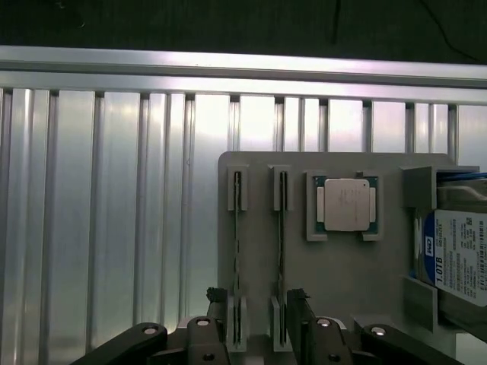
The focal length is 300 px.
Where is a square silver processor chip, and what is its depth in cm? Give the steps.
Pixel: (347, 195)
Opposite edges: (347, 179), (347, 230)
Span in pixels = 230 - 179 = 51 px
True span ≈ 4.2 cm
Distance from the camera = focal length * true span / span in pixels = 300 * 4.2 / 51 = 24.7 cm
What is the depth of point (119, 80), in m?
0.264
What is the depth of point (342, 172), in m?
0.260
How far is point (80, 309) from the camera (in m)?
0.257
